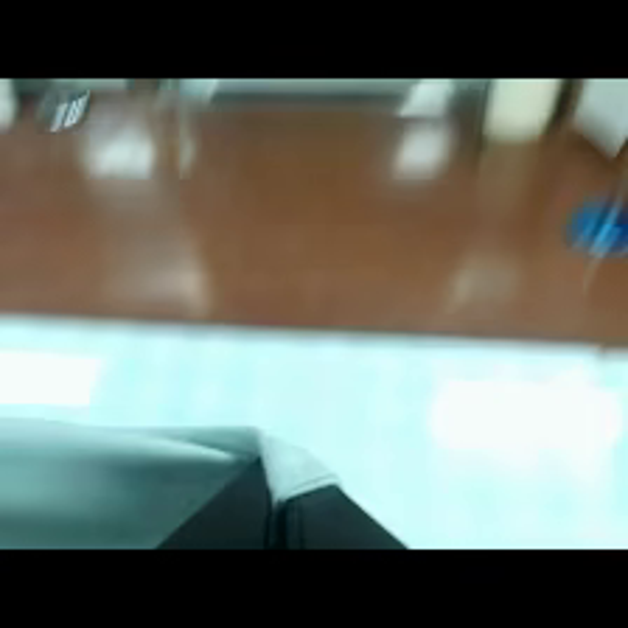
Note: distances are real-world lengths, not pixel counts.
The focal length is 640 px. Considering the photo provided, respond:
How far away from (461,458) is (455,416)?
0.060 metres

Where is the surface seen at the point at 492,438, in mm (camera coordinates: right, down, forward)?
(263, 108, 772)

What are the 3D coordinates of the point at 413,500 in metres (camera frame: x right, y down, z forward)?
(0.160, 0.172, 0.728)

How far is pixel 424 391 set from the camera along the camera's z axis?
82.3cm

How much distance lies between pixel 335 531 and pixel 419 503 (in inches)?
24.43

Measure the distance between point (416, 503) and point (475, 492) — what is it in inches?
2.73

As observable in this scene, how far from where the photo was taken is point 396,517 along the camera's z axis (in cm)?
71.9

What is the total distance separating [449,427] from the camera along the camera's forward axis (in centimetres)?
78.5

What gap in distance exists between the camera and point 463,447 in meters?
0.766

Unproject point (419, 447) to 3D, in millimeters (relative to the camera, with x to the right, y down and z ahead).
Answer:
(175, 118, 769)

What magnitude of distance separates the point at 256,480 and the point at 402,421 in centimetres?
64.5

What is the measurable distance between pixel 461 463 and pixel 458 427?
5.1cm

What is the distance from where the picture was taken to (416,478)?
2.442 feet

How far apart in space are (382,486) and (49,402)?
446mm

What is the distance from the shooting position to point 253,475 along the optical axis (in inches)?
6.96

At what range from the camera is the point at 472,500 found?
28.56 inches

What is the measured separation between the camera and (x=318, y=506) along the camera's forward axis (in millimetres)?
158

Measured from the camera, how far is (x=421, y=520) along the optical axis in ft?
2.343
